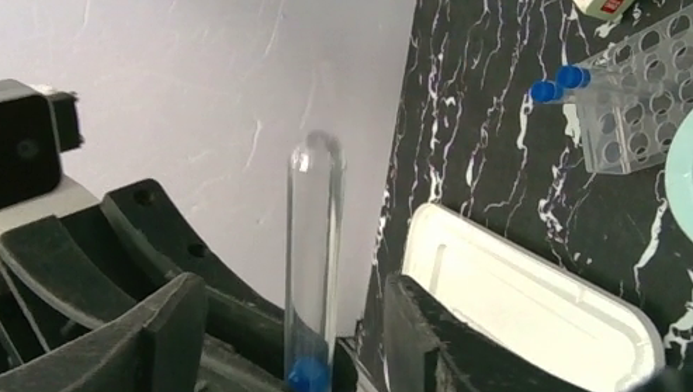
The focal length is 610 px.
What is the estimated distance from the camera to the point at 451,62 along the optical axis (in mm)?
604

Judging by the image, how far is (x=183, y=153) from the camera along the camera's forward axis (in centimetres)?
66.4

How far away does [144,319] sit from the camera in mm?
106

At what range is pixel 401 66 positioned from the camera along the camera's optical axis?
71.4cm

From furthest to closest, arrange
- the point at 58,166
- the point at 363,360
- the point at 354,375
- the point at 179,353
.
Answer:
the point at 363,360 → the point at 58,166 → the point at 354,375 → the point at 179,353

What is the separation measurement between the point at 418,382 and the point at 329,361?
0.062 m

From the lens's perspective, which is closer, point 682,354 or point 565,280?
point 682,354

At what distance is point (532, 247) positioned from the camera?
496 mm

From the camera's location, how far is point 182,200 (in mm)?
678

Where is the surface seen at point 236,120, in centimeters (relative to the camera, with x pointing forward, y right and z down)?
(67.8, -12.3, -8.4)

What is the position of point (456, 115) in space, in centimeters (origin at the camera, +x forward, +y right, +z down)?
(59.5, 10.5, -7.7)

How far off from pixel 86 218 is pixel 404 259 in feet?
1.479

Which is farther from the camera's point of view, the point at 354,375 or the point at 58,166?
the point at 58,166

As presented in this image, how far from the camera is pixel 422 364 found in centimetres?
9.0

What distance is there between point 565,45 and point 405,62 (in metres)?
0.258

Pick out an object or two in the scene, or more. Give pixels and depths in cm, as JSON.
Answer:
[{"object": "grey tube rack", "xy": [668, 82], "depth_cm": 36.3}]

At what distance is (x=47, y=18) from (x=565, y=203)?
494 millimetres

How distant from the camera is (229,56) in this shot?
653 millimetres
